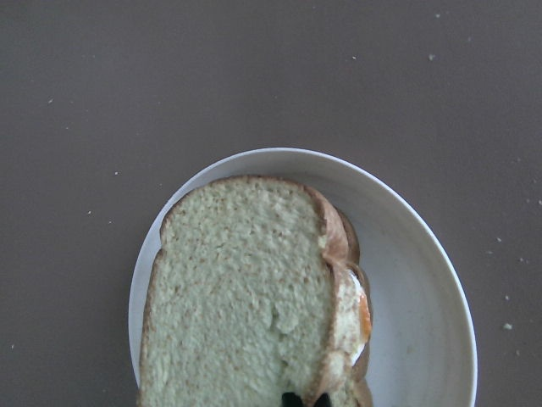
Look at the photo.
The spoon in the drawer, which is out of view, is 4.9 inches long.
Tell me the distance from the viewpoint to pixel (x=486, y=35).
About 18.8 cm.
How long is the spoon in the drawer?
4.9 inches
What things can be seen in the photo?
A sandwich on a white plate, resting on a dark surface with small crumbs or specks.
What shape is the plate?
Round
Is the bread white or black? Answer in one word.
White
